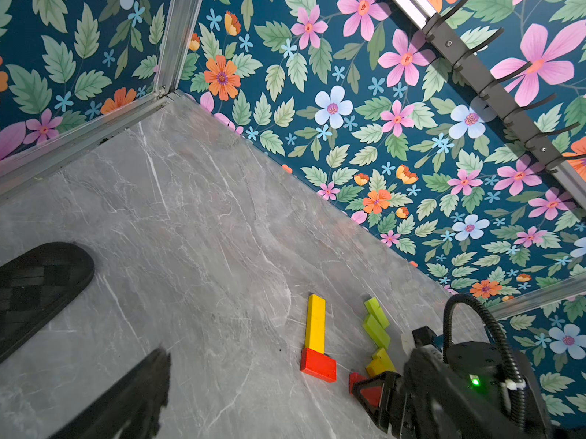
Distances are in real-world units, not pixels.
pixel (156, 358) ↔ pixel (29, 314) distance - 23.0 centimeters.
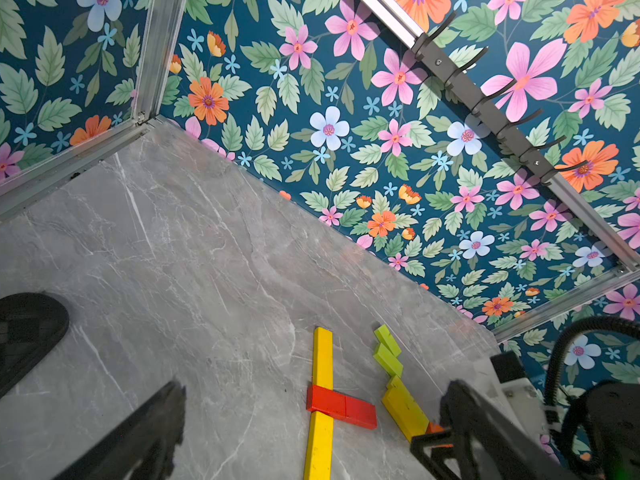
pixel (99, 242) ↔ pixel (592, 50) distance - 81.5 centimeters.
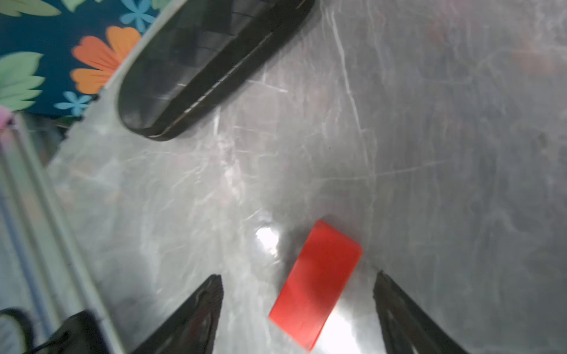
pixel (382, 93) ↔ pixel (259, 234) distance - 11.5 centimeters.
